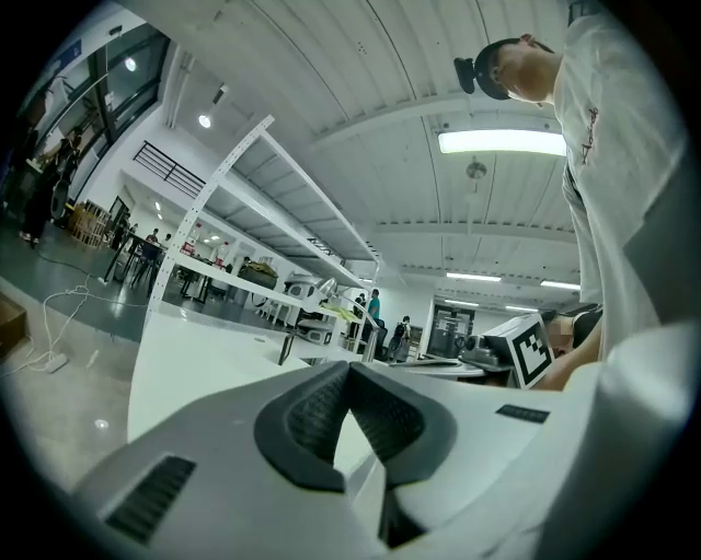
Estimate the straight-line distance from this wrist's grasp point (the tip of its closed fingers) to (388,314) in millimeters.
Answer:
5283

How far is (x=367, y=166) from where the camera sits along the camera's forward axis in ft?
6.38

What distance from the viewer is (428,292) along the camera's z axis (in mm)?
4880

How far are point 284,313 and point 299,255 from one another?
306.4cm

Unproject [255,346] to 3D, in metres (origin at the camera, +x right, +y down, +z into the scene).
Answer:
(-0.416, 0.308, 0.652)

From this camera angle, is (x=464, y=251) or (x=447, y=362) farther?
(x=464, y=251)

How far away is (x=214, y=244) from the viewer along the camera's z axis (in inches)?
193.72

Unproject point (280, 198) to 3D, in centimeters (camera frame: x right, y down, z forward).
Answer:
(-63.2, -73.8, 139.3)

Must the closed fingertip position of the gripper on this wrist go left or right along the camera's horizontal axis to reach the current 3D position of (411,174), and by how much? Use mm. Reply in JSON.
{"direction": "right", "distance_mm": 793}

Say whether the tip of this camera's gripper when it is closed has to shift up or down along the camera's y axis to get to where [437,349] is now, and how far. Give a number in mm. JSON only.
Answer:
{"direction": "down", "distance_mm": 2432}

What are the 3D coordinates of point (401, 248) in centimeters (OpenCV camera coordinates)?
(125.3, -68.6, 381.4)

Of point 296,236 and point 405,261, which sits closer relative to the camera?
point 296,236

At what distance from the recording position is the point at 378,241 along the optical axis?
140.46 inches

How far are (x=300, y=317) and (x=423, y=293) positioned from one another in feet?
12.20

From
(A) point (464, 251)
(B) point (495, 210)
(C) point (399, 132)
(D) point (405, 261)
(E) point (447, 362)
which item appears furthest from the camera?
(D) point (405, 261)

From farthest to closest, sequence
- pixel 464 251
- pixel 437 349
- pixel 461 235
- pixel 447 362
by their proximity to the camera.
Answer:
pixel 437 349
pixel 464 251
pixel 461 235
pixel 447 362

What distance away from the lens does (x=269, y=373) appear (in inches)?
18.10

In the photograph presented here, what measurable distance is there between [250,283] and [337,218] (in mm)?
955

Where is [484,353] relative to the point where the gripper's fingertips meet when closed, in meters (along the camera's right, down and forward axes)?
(0.146, 0.034, 0.037)

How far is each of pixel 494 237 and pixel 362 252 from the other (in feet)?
7.95

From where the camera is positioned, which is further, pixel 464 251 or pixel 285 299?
pixel 464 251

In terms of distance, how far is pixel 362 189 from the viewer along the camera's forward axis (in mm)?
2391

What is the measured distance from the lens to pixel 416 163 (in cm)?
166.9

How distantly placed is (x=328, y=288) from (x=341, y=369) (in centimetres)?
38.6

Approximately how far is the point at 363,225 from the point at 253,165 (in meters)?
2.21

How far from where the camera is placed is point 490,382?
0.393 feet

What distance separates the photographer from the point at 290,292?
1.41 meters
